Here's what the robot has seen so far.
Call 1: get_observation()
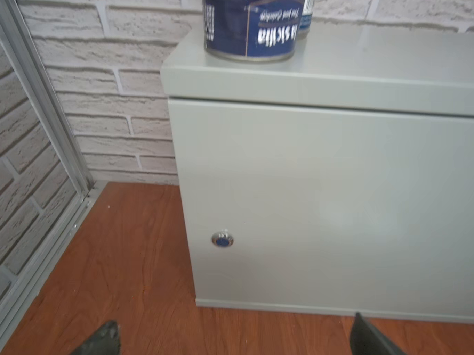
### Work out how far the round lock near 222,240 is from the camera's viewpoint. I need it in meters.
0.271

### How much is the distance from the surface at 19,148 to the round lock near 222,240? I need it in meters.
0.453

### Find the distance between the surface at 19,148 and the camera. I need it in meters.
0.451

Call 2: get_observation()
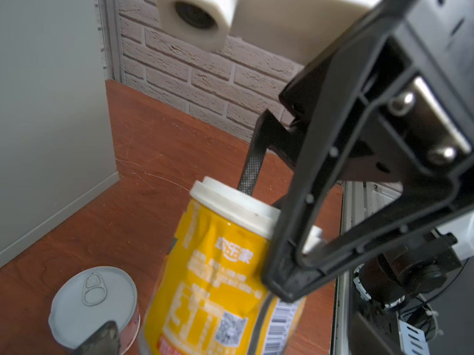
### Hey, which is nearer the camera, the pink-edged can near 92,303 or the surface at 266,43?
surface at 266,43

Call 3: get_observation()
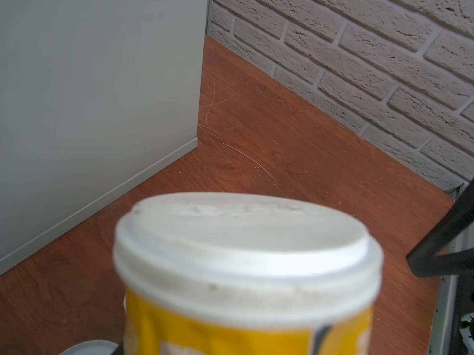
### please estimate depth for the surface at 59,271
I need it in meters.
0.248

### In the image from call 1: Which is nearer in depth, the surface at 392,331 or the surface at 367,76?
surface at 367,76

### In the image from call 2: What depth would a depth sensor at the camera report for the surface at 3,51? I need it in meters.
0.215

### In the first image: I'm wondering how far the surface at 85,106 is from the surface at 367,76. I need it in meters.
0.555

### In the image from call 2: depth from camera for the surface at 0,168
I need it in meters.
0.244

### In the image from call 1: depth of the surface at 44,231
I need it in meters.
0.510

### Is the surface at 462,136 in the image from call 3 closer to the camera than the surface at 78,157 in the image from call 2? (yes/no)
no

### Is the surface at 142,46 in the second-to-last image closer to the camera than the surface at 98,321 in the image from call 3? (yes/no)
no

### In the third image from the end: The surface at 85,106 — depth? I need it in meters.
0.521

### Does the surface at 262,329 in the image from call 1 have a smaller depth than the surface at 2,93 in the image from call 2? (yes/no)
no

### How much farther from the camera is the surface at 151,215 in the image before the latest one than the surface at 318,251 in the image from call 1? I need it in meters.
0.105

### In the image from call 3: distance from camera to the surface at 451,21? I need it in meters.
0.398

